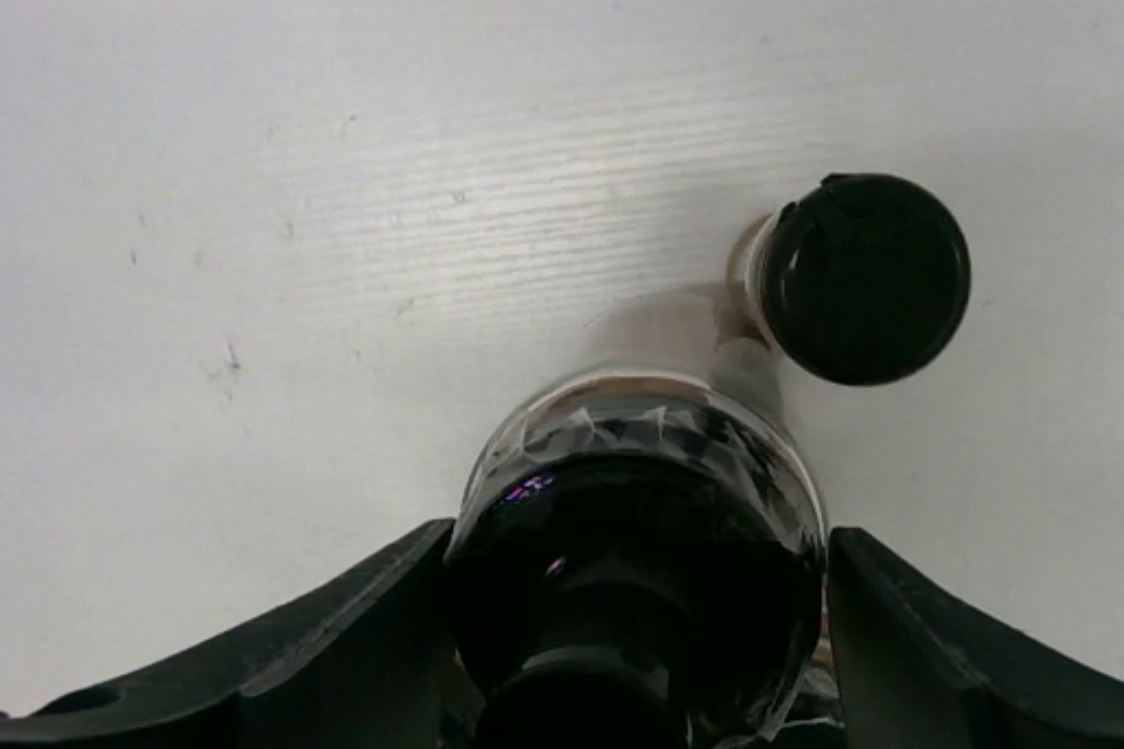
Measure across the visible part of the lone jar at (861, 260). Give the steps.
Actual size ≈ 4.0 cm
Endpoints: (800, 365), (908, 182)
Size in pixels = √((908 - 800)² + (365 - 182)²) = 212 px
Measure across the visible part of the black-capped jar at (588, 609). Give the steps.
Actual size ≈ 5.8 cm
Endpoints: (450, 609), (820, 609)
Size in pixels = 820 - 450 = 370 px
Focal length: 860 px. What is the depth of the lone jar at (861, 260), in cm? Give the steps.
Distance = focal length · actual size / size in pixels = 860 · 4.0 / 212 = 16.2 cm
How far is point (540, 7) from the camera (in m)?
0.248
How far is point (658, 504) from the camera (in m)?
0.121
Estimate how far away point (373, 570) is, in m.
0.115
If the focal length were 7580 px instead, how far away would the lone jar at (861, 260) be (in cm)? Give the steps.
Distance = focal length · actual size / size in pixels = 7580 · 4.0 / 212 = 143.0 cm
